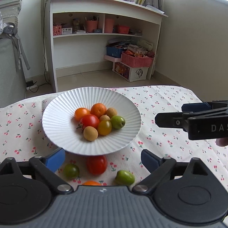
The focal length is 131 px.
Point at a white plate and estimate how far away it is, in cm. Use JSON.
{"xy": [58, 126], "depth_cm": 25.4}
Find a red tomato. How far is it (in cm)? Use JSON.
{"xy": [89, 121], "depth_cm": 25.9}
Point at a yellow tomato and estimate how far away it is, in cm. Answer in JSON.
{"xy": [104, 127], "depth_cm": 25.4}
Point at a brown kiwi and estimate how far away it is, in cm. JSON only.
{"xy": [90, 133], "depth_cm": 23.8}
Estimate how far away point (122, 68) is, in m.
1.240
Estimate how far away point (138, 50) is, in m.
1.033
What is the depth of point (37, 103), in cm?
34.5
